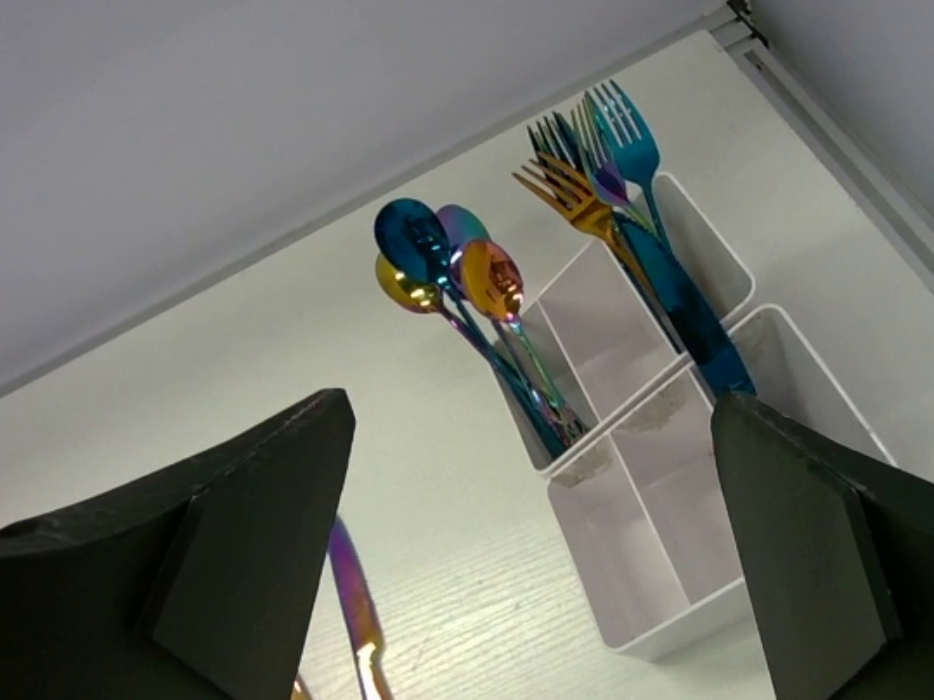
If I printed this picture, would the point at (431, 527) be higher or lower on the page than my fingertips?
lower
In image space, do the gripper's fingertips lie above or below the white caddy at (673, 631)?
above
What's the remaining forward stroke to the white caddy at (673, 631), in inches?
0.5 in
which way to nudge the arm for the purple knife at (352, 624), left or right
left
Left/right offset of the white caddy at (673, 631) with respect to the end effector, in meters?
0.068 m to the right
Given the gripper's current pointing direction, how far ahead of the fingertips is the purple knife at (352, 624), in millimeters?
52 mm
